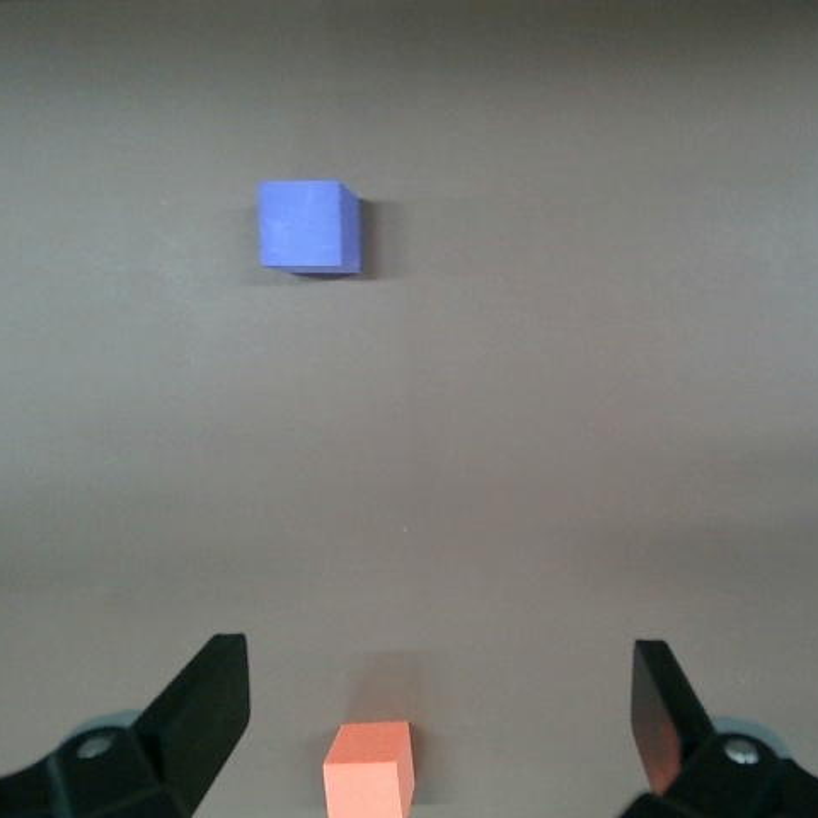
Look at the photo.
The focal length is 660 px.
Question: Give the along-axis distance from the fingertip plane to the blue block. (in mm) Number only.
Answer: 330

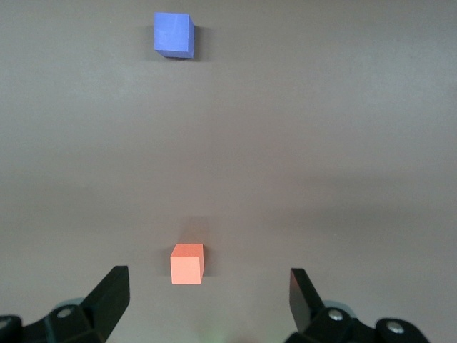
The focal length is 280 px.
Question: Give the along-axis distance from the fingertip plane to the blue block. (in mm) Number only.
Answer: 337

